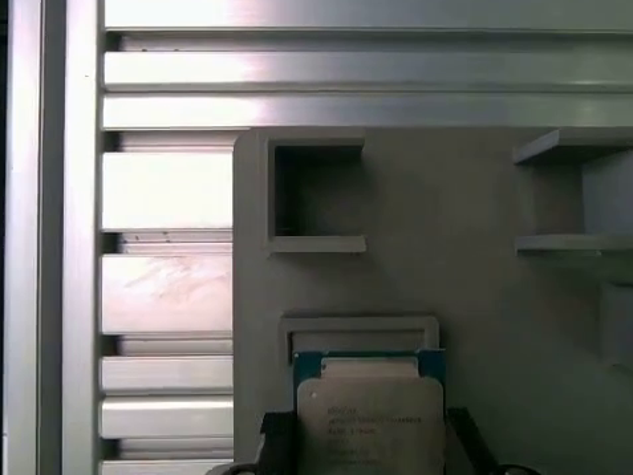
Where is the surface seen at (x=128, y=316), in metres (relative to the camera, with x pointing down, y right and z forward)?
(0.031, -0.073, 0.209)

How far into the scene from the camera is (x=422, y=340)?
0.189 m

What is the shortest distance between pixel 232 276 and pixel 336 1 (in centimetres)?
11.6

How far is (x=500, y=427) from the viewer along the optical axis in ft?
0.653

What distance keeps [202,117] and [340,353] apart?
0.356ft

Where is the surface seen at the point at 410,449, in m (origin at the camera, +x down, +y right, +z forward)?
(0.060, 0.027, 0.151)

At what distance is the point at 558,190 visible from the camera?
199mm

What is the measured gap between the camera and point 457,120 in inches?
8.13

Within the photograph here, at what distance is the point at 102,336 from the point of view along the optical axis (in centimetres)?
21.0

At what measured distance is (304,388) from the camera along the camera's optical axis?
0.152 meters

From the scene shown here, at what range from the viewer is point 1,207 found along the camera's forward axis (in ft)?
3.389

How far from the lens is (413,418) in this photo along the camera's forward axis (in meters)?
0.151

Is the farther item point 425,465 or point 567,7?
point 567,7

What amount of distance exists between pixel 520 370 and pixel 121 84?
19.2cm

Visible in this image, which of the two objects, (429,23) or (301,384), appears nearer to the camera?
(301,384)

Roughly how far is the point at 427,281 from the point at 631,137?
84mm

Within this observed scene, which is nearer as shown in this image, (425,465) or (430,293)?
(425,465)

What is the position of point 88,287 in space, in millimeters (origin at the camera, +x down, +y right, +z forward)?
(19, -89, 208)

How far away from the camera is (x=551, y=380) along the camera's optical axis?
0.199m

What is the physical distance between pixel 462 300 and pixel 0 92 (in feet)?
3.641

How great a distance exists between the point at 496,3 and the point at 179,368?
192mm
